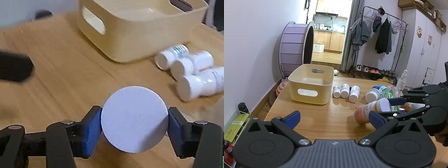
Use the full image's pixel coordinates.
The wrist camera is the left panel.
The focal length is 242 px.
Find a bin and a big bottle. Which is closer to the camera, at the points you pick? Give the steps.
Bin: pixel (124, 46), depth ~ 30.9 cm
Big bottle: pixel (134, 123), depth ~ 13.4 cm
Compare the depths: 13.4 < 30.9
Closer to the camera: big bottle
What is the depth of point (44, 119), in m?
0.230
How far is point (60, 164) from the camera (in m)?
0.067
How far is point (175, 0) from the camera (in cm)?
45.7
